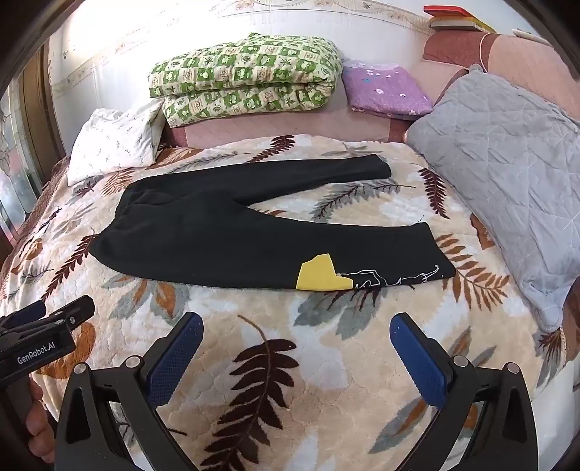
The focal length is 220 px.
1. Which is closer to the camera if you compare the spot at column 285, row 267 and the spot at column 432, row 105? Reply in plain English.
From the camera's viewpoint, the closer of the spot at column 285, row 267 and the spot at column 432, row 105 is the spot at column 285, row 267.
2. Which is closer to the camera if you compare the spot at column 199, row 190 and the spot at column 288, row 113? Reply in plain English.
From the camera's viewpoint, the closer of the spot at column 199, row 190 and the spot at column 288, row 113 is the spot at column 199, row 190.
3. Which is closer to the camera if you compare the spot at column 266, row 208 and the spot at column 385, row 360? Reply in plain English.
From the camera's viewpoint, the closer of the spot at column 266, row 208 and the spot at column 385, row 360 is the spot at column 385, row 360.
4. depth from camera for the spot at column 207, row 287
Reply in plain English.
The depth of the spot at column 207, row 287 is 24.2 centimetres.
